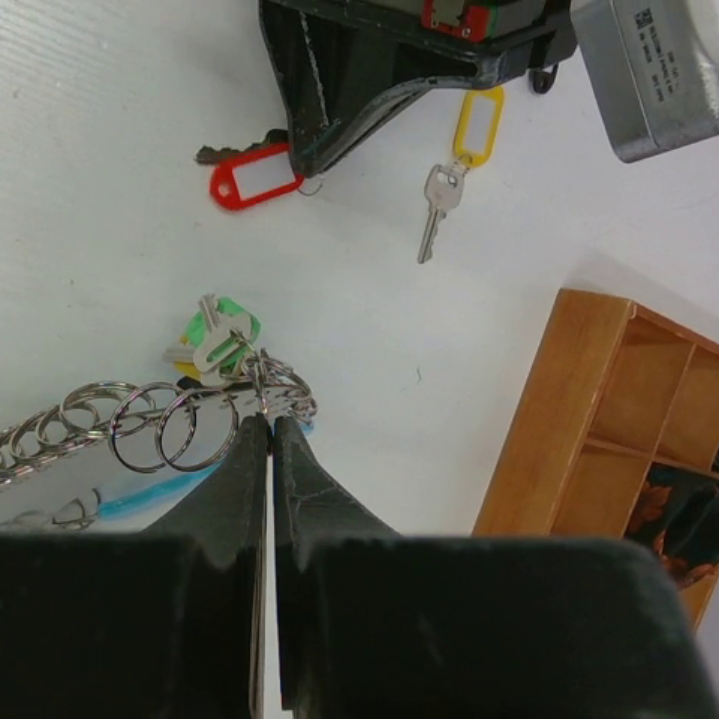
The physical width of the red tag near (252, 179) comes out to 2 cm.
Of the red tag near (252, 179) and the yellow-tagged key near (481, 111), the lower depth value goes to the red tag.
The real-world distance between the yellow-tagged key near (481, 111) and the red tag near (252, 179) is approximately 14 cm.
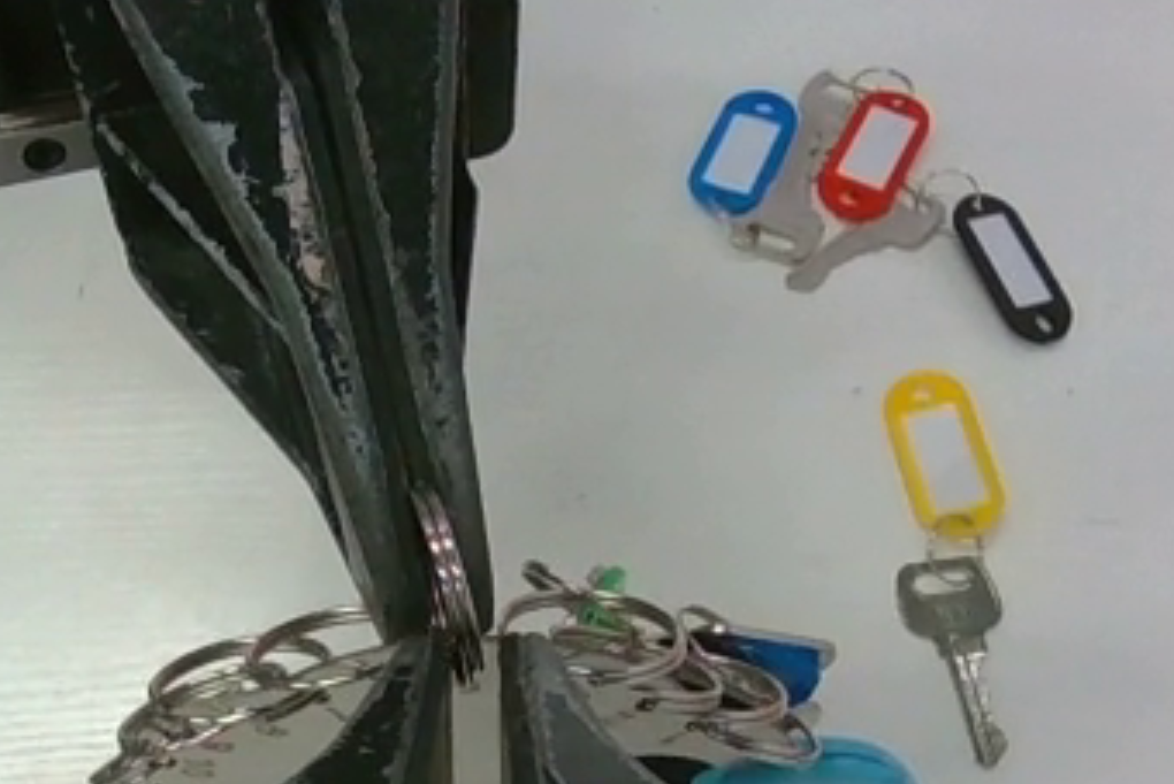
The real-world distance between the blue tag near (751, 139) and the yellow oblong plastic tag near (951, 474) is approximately 12 cm.
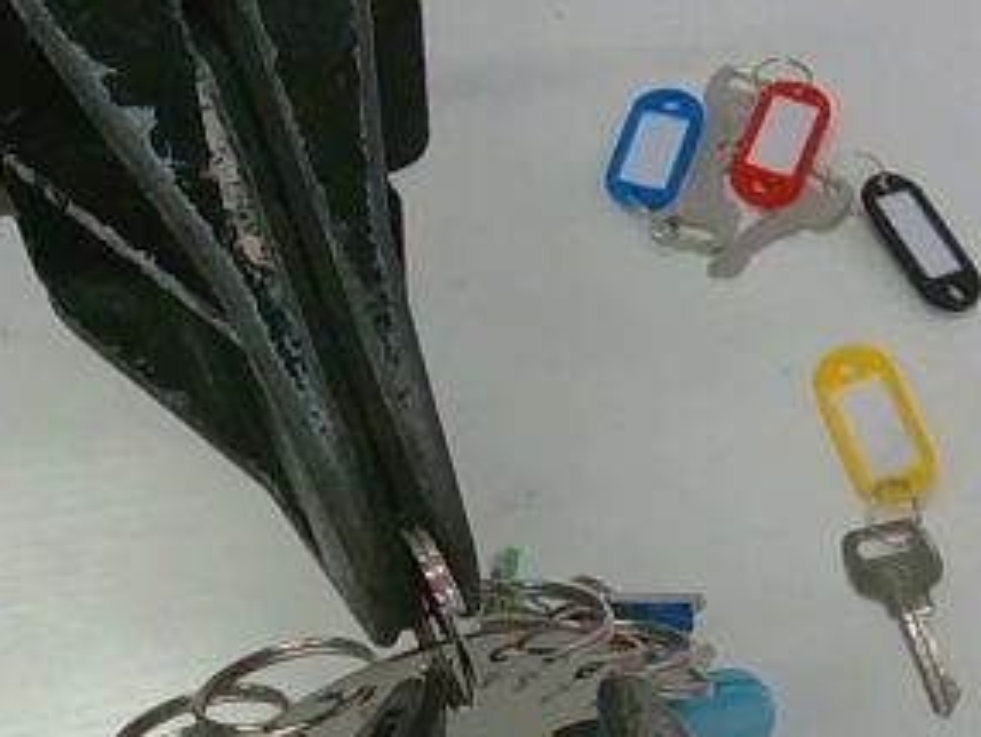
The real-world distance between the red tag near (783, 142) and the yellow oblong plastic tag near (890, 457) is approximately 11 cm.
